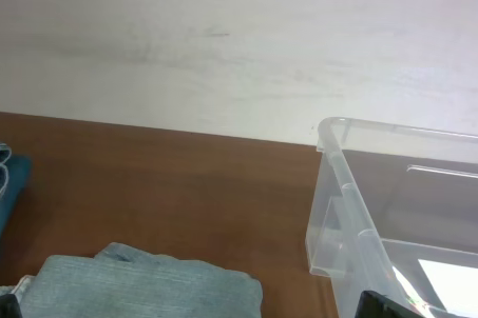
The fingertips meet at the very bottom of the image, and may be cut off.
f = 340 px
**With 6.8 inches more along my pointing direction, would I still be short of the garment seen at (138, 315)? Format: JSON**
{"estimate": false}

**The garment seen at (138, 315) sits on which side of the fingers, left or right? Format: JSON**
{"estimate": "left"}

